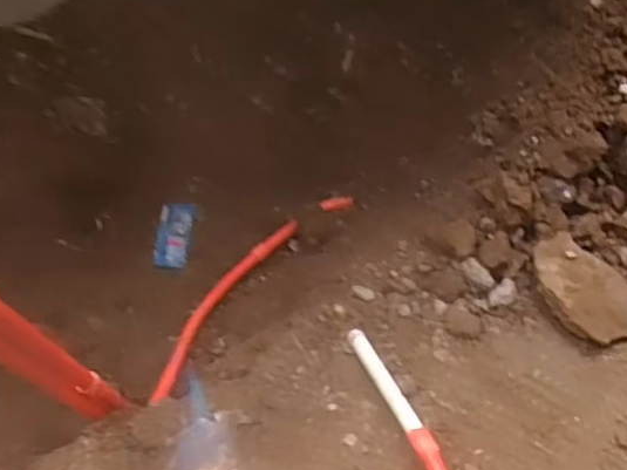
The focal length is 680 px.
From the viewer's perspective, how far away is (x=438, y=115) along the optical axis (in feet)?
3.613

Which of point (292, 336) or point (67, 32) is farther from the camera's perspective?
point (67, 32)

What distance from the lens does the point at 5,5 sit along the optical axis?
44.81 inches

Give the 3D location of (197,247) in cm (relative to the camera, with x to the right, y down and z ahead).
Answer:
(-19.8, 2.1, 117.0)

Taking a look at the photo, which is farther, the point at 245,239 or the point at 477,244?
the point at 245,239

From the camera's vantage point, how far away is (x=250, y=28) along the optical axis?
111.0 centimetres

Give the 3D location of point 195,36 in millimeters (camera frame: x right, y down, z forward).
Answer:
(-198, -333, 1129)

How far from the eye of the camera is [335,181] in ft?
3.814

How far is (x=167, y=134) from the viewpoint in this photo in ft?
3.833

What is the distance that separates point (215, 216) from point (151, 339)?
0.752 ft

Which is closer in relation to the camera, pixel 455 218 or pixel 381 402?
pixel 381 402

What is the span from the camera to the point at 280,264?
3.739 ft

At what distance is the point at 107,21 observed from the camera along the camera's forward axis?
1.132 metres

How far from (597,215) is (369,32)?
18.18 inches

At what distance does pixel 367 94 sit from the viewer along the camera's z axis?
1.127 m

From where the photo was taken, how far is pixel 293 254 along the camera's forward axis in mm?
1145

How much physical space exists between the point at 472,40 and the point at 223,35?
409 mm

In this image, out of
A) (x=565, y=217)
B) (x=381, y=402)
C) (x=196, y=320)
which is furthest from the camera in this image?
(x=196, y=320)

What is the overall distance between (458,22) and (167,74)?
493mm

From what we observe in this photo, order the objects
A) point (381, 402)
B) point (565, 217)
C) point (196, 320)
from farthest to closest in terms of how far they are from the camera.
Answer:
1. point (196, 320)
2. point (565, 217)
3. point (381, 402)

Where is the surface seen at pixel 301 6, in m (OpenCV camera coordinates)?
(-0.019, -0.373, 1.090)

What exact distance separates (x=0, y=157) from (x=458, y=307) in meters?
0.772

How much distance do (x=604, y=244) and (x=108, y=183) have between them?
0.796m
